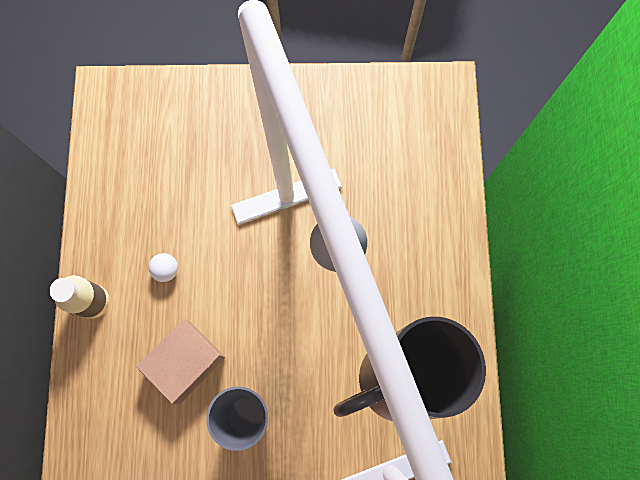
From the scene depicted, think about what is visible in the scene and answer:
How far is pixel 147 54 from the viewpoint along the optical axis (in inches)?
73.04

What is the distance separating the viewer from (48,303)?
1422 millimetres

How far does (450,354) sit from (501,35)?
1.59 metres

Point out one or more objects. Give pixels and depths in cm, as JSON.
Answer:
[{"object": "mug", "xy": [433, 368], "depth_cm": 53.6}, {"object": "ball", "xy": [163, 267], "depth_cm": 87.1}]

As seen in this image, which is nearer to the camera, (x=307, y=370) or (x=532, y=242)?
(x=307, y=370)

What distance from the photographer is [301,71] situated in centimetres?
98.0

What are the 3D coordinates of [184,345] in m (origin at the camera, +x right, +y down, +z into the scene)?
(-0.177, 0.138, 0.834)

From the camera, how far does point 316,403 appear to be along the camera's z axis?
0.87 m

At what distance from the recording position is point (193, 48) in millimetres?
1859

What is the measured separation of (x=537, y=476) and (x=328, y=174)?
40.15 inches

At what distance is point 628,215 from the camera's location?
2.793 feet

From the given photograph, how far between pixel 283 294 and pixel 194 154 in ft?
0.82

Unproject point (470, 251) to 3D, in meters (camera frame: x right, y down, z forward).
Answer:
(0.216, 0.016, 0.914)

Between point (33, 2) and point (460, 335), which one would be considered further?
point (33, 2)

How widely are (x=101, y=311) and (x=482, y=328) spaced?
529mm

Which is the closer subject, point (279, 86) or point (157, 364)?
point (279, 86)

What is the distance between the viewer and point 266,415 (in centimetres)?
77.1

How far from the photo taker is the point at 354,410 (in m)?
0.44
